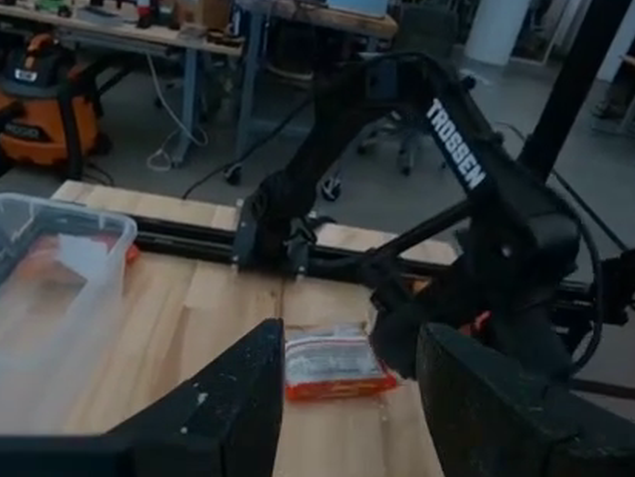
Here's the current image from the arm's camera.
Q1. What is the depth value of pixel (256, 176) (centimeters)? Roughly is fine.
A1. 299 cm.

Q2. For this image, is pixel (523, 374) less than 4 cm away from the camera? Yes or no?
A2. No.

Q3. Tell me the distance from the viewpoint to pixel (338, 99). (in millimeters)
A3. 573 mm.

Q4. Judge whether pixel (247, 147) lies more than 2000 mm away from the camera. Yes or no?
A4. Yes.

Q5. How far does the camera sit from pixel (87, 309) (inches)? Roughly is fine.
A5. 21 in.

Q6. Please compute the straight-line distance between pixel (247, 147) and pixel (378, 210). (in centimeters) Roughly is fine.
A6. 89 cm.

